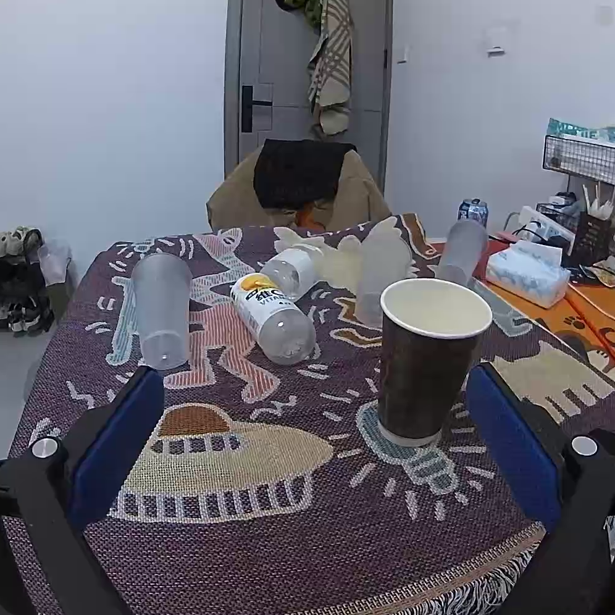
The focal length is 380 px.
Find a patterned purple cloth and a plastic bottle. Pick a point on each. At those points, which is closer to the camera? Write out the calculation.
Patterned purple cloth: pixel (289, 515), depth ≈ 23.8 cm
Plastic bottle: pixel (274, 320), depth ≈ 40.3 cm
Depths: 23.8 < 40.3
Answer: patterned purple cloth
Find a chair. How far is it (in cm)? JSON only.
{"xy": [239, 193], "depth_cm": 123.6}
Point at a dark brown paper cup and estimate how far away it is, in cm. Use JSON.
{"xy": [422, 360], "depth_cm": 25.4}
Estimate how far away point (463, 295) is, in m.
0.296
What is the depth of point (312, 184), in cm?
118.9
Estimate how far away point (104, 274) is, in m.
0.564
